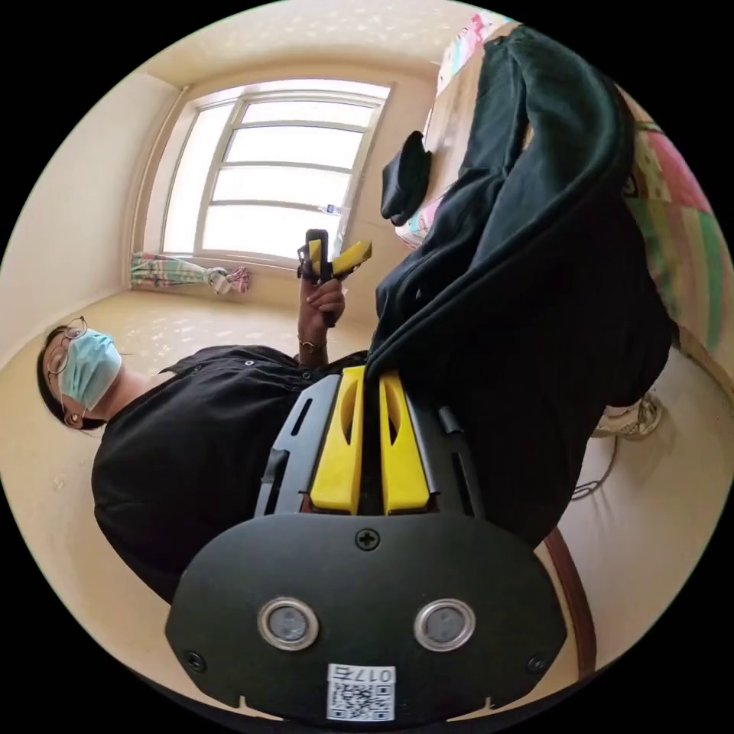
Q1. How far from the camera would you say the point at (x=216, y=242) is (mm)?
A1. 1410 millimetres

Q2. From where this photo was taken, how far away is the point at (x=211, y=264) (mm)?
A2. 1405 millimetres

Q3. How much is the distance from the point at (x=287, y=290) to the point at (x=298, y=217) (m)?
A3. 0.611 metres

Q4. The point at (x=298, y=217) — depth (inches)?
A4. 54.4 inches

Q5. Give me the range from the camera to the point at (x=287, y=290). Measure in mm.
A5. 1525 millimetres

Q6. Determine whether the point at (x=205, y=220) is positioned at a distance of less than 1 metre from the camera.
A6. No

